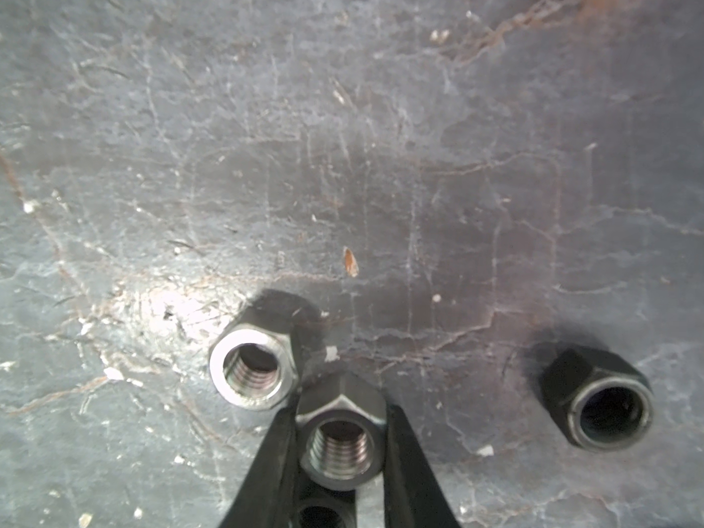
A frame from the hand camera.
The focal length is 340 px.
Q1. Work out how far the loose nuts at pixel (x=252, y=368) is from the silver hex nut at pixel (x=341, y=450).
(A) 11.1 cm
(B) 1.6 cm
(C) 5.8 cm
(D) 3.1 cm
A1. D

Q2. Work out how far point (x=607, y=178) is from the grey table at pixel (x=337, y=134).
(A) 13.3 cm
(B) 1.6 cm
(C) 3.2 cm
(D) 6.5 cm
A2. D

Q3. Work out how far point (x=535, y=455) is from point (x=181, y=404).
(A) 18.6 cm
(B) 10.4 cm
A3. B

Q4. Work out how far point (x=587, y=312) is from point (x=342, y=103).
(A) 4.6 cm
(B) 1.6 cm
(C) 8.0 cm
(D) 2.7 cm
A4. C

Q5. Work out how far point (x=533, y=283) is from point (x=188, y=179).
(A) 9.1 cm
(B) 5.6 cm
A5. A

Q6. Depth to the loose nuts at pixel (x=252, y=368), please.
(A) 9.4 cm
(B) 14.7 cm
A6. A

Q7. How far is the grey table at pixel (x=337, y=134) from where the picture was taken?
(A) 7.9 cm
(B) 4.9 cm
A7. A

